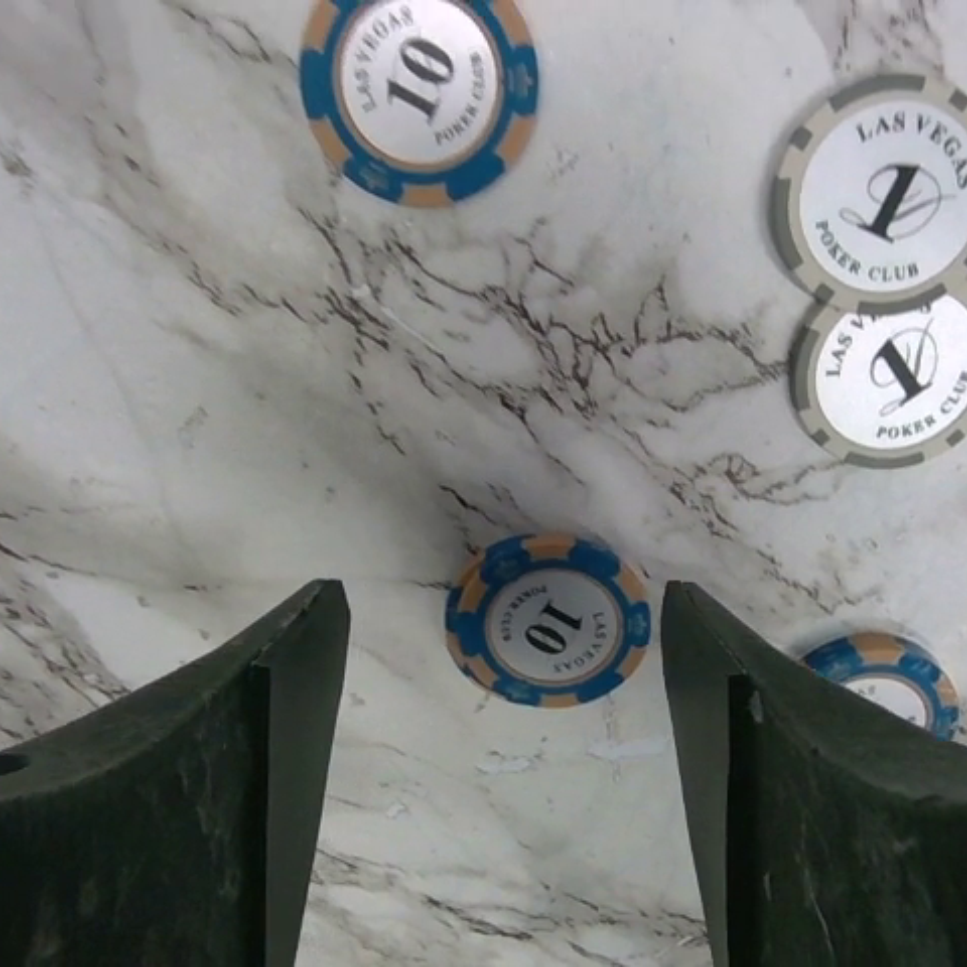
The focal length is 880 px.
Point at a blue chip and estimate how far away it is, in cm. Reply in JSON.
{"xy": [418, 69], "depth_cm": 14.6}
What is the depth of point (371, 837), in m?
0.215
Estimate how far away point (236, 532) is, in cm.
18.2
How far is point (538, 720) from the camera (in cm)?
20.1
